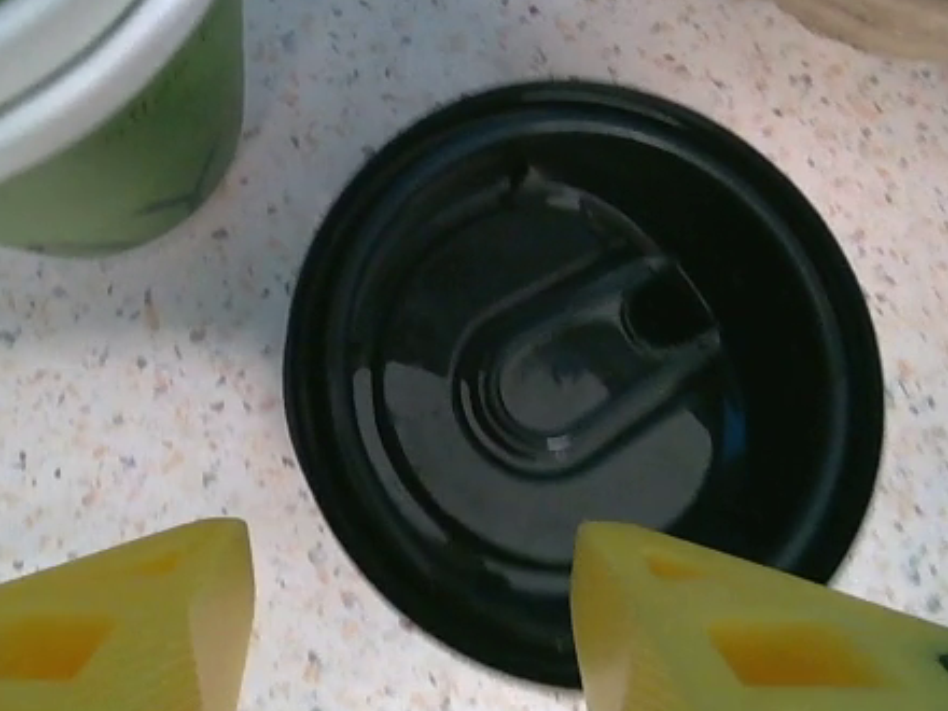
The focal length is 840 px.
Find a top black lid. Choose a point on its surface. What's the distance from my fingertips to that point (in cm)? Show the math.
Where the fingertips would meet: at (412, 563), depth ≈ 9.3 cm
Top black lid: at (569, 311), depth ≈ 14.1 cm
Ahead = object depth − fingertip depth = 14.1 − 9.3 = 4.8 cm
Right of the fingertips ≈ 2.7 cm
Down from the fingertips ≈ -2.5 cm
Distance = √(ahead² + right² + down²) = √(4.8² + 2.7² + (-2.5)²) = 6.0 cm
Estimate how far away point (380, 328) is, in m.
0.128
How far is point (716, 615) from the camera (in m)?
0.068
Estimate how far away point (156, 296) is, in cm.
18.7
